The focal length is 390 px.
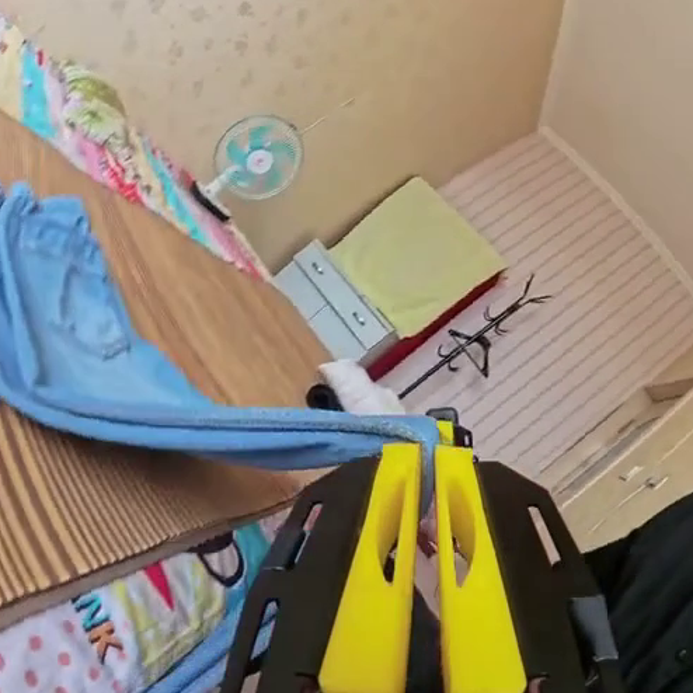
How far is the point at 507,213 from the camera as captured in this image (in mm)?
3458

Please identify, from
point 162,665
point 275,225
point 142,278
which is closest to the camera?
point 162,665

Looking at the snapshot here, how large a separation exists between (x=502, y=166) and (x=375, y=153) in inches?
57.03

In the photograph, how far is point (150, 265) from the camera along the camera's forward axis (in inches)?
36.72

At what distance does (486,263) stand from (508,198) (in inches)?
35.92

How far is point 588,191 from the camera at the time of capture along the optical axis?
3307 millimetres

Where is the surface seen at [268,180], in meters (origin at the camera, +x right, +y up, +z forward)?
(-0.418, 0.863, 2.024)

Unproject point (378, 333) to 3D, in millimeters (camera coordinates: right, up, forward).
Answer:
(238, 105, 3069)

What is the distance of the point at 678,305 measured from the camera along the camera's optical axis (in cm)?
289.4

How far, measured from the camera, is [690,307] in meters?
2.848

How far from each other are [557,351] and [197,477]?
3.347m

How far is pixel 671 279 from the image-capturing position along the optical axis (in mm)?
2946

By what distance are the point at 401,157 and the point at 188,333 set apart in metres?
2.744

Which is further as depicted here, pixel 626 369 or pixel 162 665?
pixel 626 369

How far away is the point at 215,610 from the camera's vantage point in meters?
0.378

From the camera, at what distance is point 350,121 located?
248.9 cm

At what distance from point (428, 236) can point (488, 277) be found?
59.5cm

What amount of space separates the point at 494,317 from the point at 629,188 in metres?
1.842

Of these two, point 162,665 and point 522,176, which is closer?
point 162,665

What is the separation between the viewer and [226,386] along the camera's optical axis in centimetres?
84.2

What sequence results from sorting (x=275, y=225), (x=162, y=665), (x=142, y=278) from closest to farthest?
1. (x=162, y=665)
2. (x=142, y=278)
3. (x=275, y=225)

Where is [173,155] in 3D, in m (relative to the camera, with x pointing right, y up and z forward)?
(-0.918, 1.023, 1.937)
